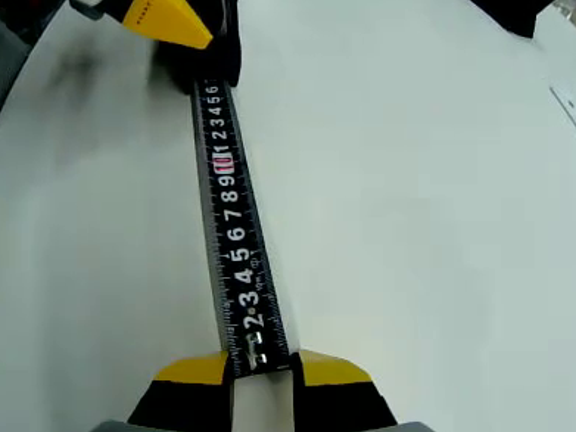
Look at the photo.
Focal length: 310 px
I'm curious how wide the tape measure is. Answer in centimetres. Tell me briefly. roughly 2.4 cm
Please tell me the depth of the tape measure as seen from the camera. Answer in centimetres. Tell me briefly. I'd say 12.8 cm.
